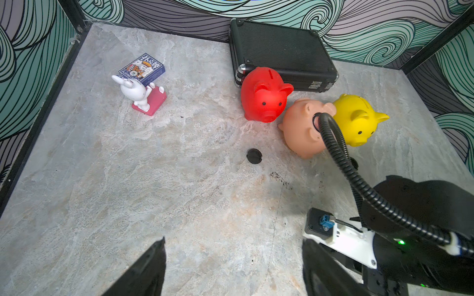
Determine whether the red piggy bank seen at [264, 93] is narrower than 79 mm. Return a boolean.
false

